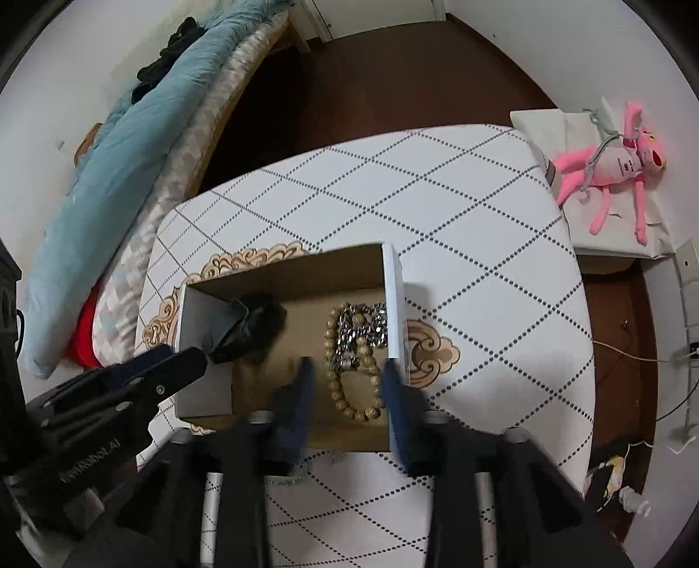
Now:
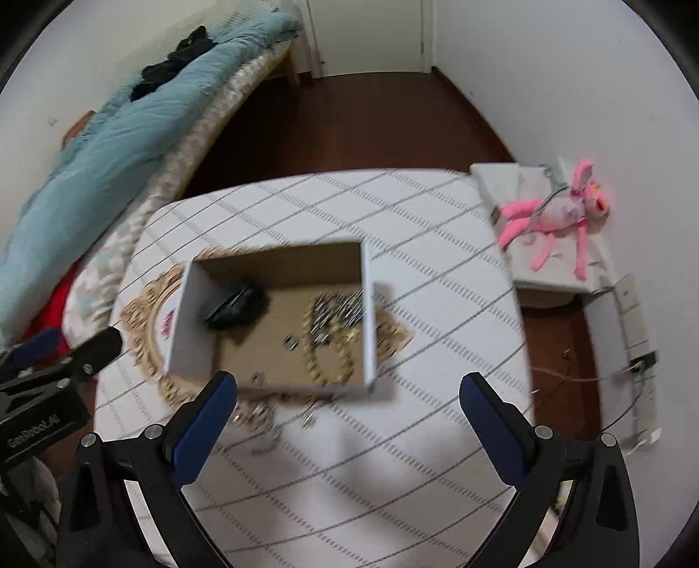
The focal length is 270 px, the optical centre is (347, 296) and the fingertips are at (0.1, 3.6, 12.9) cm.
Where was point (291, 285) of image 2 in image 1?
[309, 295]
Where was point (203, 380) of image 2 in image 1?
[224, 418]
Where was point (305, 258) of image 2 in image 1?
[319, 265]
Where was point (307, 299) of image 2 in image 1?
[328, 312]
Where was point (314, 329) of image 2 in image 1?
[338, 351]
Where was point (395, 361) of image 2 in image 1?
[440, 386]
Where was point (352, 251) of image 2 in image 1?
[373, 254]
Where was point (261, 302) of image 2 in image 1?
[275, 319]
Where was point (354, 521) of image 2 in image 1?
[387, 551]
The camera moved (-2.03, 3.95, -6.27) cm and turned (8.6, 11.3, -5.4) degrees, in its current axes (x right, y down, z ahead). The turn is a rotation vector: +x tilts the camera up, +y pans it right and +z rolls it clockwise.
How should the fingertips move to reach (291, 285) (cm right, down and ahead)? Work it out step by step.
Same point in image 1: (309, 295)
Lens distortion: small
With the camera's turn undone = (309, 295) rotated by (-8.6, -11.3, 5.4) degrees = (250, 330)
Shift in y = 330 − 285 = 45 px
Pixels from centre = 330 − 296 = 34 px
Depth = (focal length × move down − pixels from centre × move ahead) ÷ shift = (270 × 3.95 − 34 × (-6.27)) ÷ 45 = (1066.5 − (-213.18)) ÷ 45 = 1279.68 ÷ 45 = 28.4 cm
Right of the camera = (x − centre x) × depth ÷ focal length = (291 − 347) × 28.4 ÷ 270 = -5.9 cm
Down from the camera = (y − centre y) × depth ÷ focal length = (285 − 296) × 28.4 ÷ 270 = -1.2 cm
Offset = (right, down, depth) − fingertips = (-5.9, -1.2, 28.4) − (0.1, 3.6, 12.9) = (-6.0, -4.8, 15.5) cm
Would closing now pinch that exact spot? no
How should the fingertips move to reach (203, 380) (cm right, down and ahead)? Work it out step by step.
Same point in image 1: (224, 418)
Lens distortion: noticeable, but triangulation still works here
With the camera's turn undone = (224, 418) rotated by (-8.6, -11.3, 5.4) degrees = (120, 474)
Shift in y = 474 − 380 = 94 px
Pixels from centre = 474 − 296 = 178 px
Depth = (focal length × move down − pixels from centre × move ahead) ÷ shift = (270 × 3.95 − 178 × (-6.27)) ÷ 94 = (1066.5 − (-1116.06)) ÷ 94 = 2182.56 ÷ 94 = 23.2 cm
Right of the camera ≈ -14.3 cm
Down from the camera ≈ 8.3 cm
Offset = (right, down, depth) − fingertips = (-14.3, 8.3, 23.2) − (0.1, 3.6, 12.9) = (-14.4, 4.7, 10.3) cm
Would closing now pinch that exact spot? no
